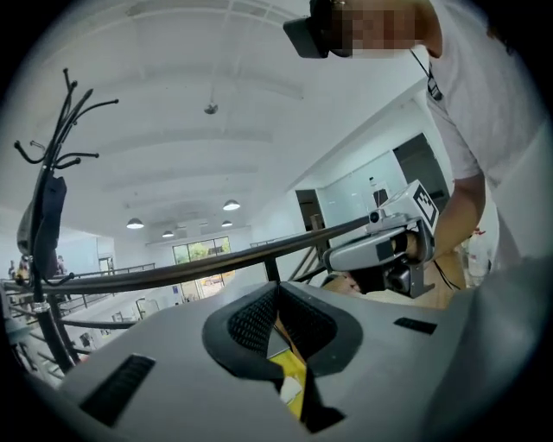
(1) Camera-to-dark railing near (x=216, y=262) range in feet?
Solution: 1.6 ft.
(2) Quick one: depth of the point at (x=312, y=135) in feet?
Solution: 7.9 ft.
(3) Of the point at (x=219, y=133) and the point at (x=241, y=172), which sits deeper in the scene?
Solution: The point at (x=241, y=172).
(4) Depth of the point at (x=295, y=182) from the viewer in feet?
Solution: 11.2 ft.
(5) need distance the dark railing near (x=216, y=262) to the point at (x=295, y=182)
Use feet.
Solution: 10.6 ft.
